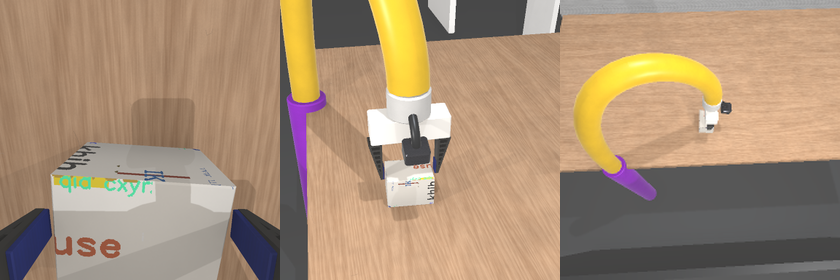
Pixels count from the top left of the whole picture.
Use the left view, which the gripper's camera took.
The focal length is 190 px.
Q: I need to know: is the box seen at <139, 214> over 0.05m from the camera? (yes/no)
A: yes
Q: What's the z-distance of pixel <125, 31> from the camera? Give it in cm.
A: 11.4cm
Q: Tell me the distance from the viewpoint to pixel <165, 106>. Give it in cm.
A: 12.5cm
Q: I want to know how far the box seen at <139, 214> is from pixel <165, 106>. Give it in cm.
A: 7.2cm
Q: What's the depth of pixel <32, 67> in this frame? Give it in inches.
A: 4.7in
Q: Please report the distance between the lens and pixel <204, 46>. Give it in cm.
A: 11.5cm
